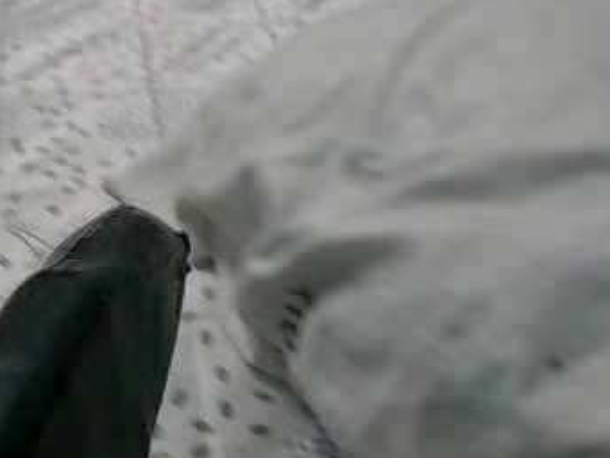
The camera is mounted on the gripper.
depth from camera for point 58,58
Roughly is fine.
508 mm.
How far does point 514,437 lie from the point of view of this shot? Roughly is fine.
200 mm.
Okay, point 235,283 versus point 351,305: which one's closer to the camera?
Point 351,305.
How far off is point 229,265 from whoever took this picture? Roughly is fine.
368 mm.
